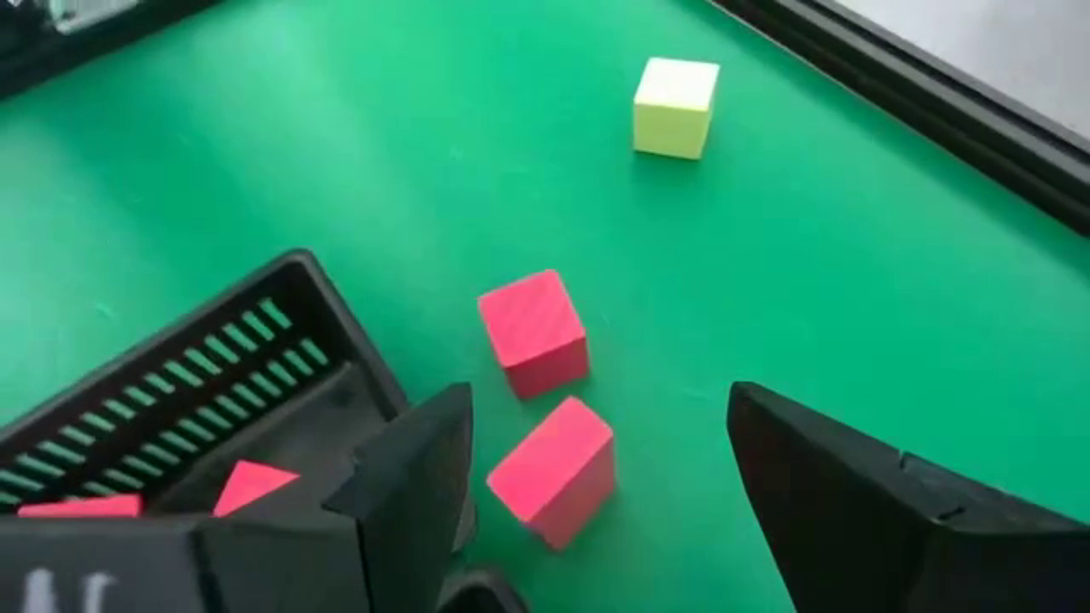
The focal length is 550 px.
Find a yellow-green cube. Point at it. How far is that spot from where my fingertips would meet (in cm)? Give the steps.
Where the fingertips would meet: at (604, 404), depth ~ 10.9 cm
Yellow-green cube: at (675, 92), depth ~ 22.6 cm
Ahead = object depth - fingertip depth = 22.6 - 10.9 = 11.7 cm
Right of the fingertips ~ 4.1 cm
Down from the fingertips ~ -10.9 cm
Straight-line distance = sqrt(ahead**2 + right**2 + down**2) = sqrt(11.7**2 + 4.1**2 + (-10.9)**2) = 16.5 cm
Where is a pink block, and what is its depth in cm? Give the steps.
Pixel: (554, 482)
Edge pixels: (518, 518), (608, 428)
Size in the image = sqrt((608 - 518)**2 + (518 - 428)**2) = 127 px
True size ~ 3.0 cm
Depth = focal length * true size / size in the image = 550 * 3.0 / 127 = 13.0 cm
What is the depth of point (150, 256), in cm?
25.6
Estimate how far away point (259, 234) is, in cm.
25.4
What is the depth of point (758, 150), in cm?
24.2
